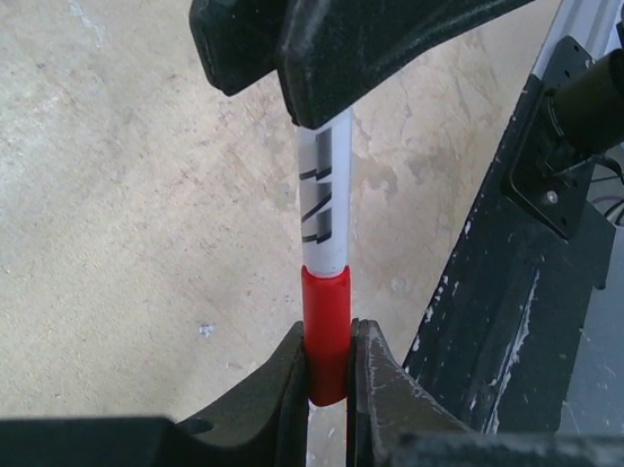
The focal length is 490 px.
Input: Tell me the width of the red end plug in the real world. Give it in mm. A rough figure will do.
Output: Around 11mm
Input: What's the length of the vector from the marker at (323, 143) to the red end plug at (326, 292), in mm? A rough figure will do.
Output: Around 35mm
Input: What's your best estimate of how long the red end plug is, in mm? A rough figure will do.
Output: Around 28mm
